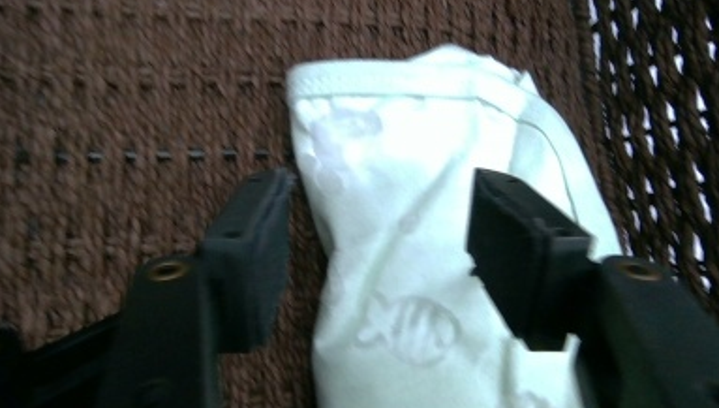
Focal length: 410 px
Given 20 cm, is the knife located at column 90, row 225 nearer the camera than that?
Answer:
I don't see any knife in this image.
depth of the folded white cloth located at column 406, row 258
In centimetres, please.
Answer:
12.7 cm.
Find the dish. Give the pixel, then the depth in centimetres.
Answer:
I can't spot any dish.
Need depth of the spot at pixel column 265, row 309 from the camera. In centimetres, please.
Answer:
8.2 cm.
